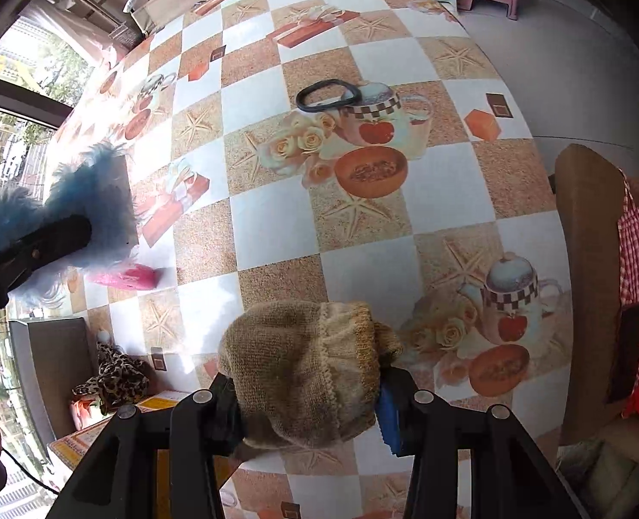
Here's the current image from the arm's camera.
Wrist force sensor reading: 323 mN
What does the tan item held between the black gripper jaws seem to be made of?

Knitted or woven fabric

Depth-wise, the point at (141,189) or the point at (475,374): which comes first?

The point at (475,374).

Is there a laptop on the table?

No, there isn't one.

Depth reading at the tan knitted hat at (306,371)?

The depth is 8.4 centimeters.

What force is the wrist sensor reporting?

The wrist force sensor reports 323 mN.

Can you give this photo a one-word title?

Tabletop

